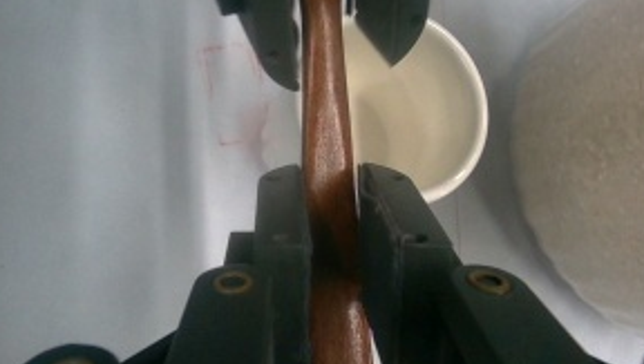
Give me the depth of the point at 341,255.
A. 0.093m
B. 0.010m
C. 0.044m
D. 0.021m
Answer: A
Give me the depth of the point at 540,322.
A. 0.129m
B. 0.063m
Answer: B
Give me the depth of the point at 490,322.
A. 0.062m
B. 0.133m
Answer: A
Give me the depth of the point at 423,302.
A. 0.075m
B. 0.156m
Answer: A
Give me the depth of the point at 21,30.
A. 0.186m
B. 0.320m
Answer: A
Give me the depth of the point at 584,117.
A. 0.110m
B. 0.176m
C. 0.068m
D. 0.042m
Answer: B
